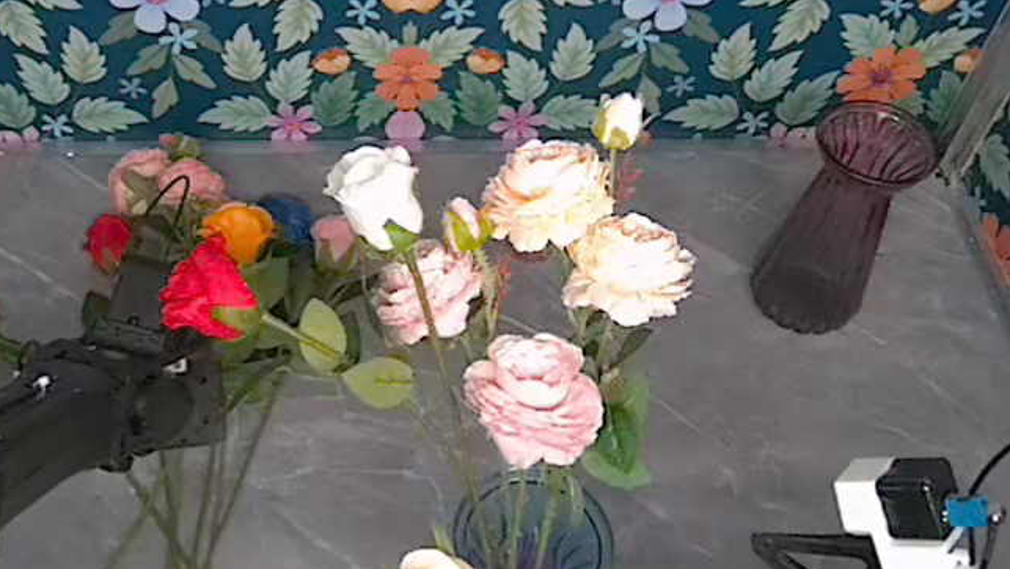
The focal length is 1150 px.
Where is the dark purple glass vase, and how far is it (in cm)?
(812, 274), 109.2 cm
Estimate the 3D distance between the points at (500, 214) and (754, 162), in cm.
65.5
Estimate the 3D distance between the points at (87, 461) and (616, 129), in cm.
35.8
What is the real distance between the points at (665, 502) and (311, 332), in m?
0.44
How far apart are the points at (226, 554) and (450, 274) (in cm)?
38.6
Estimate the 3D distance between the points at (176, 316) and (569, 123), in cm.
69.7
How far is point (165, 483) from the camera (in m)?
0.97
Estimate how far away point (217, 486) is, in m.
0.97
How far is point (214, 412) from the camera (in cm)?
88.6
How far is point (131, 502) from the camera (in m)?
0.97
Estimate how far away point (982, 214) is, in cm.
122.7
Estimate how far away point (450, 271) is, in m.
0.68
